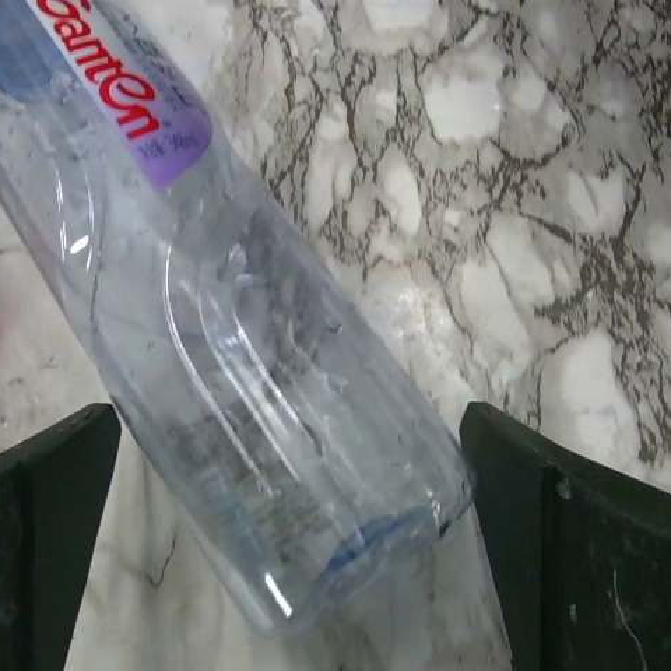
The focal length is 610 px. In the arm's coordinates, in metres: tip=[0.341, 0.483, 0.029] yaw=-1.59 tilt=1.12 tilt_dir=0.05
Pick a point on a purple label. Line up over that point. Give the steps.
Purple label: at (171, 144)
Going straight down, the gripper lands at: (285, 414)
Gap right in the image ~ -0.015 m
Gap up in the image ~ 0.050 m
Image right, in the arm's axes = (cos(yaw), sin(yaw)) = (cos(-1.59), sin(-1.59)) = (-0.019, -1.000)
Image up, in the arm's axes = (-sin(yaw), cos(yaw)) = (1.000, -0.019)
Move = gap right * image right + gap up * image up = -0.015 * (-0.019, -1.000) + 0.050 * (1.000, -0.019) = (0.050, 0.014) m
New position = tip + move = (0.341, 0.483) + (0.050, 0.014) = (0.391, 0.497) m
Distance to move = sqrt(0.050**2 + 0.014**2) = 0.052 m
Already lined up (within 0.02 m)? 0.052 >= 0.02, so no
